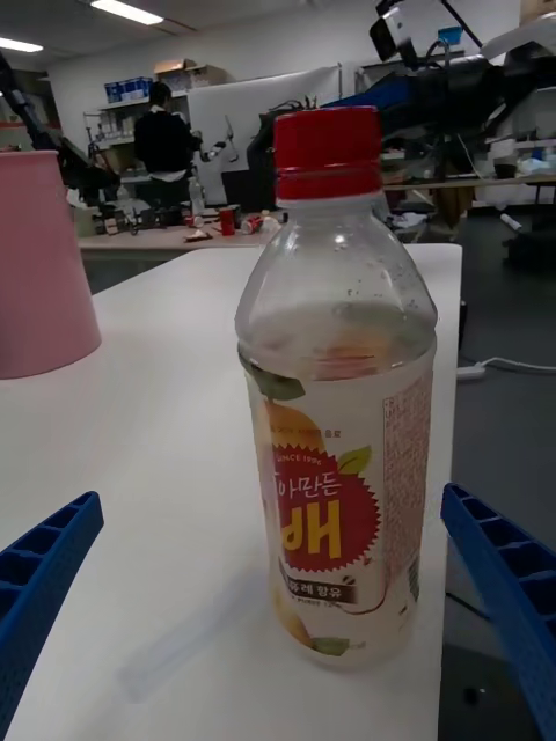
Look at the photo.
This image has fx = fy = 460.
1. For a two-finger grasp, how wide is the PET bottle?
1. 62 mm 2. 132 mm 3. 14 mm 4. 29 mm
1
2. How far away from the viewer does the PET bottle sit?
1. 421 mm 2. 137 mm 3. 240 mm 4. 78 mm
2
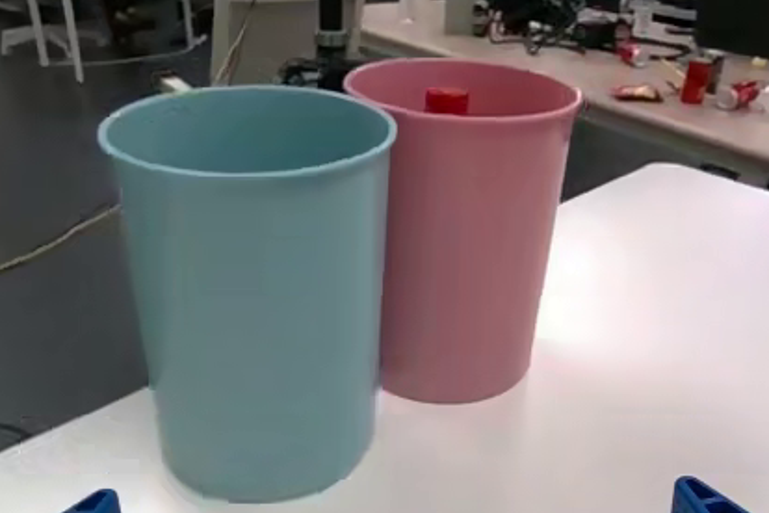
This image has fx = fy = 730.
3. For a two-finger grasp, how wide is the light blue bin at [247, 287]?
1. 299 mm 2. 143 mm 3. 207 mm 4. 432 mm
2
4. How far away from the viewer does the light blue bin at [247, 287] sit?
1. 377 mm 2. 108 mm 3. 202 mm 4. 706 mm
1
